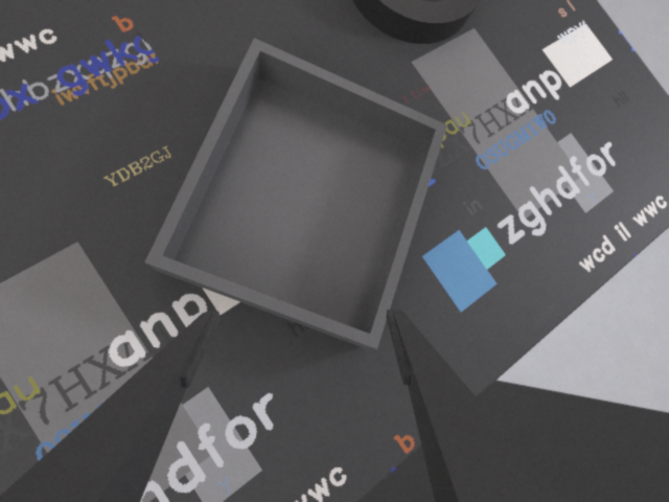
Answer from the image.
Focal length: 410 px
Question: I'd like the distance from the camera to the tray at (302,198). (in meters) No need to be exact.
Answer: approx. 0.29 meters

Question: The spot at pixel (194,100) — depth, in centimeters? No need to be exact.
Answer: approx. 29 centimeters

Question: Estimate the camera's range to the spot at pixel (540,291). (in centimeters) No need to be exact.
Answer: approx. 32 centimeters

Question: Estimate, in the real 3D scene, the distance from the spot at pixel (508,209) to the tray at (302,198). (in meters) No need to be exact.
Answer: approx. 0.16 meters

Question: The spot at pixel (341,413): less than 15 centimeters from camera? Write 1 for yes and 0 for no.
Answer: 0

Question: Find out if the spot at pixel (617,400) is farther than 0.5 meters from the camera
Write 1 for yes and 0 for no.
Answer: 1

